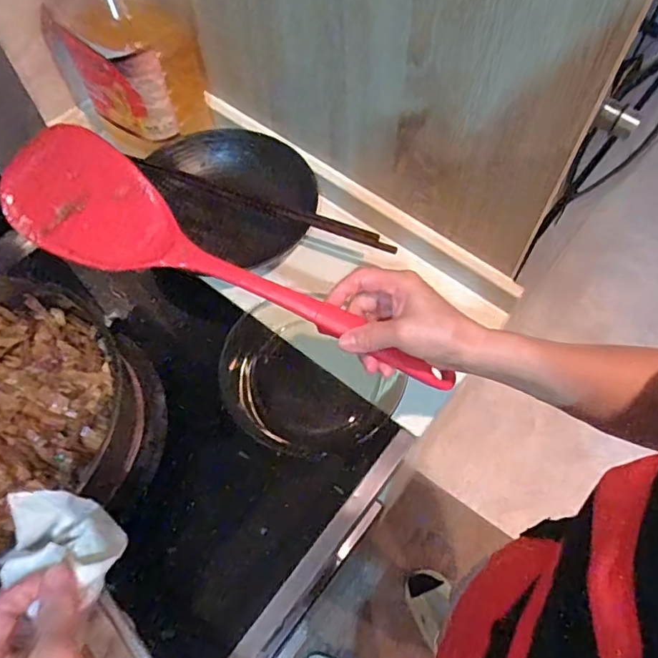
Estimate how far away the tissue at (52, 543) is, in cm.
36.5
